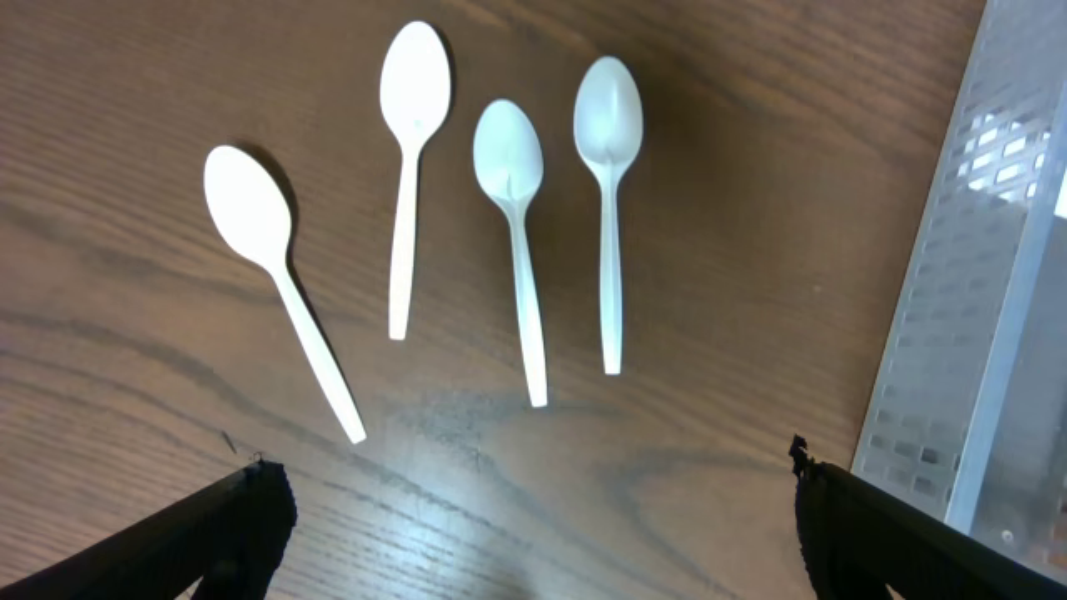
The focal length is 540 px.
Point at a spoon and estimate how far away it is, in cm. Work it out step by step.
Position in the image: (245, 200)
Edges: (218, 147), (364, 439)
Size in pixels = sqrt((364 - 218)^2 + (439 - 147)^2) = 326 px
Real size: about 17.2 cm
Distance from the camera = focal length * real size / size in pixels = 540 * 17.2 / 326 = 28.5 cm
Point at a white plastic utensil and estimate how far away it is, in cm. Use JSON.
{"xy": [417, 75], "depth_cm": 29.1}
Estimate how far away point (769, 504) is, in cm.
28.9
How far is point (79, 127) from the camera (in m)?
0.29
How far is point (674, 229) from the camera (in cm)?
29.7
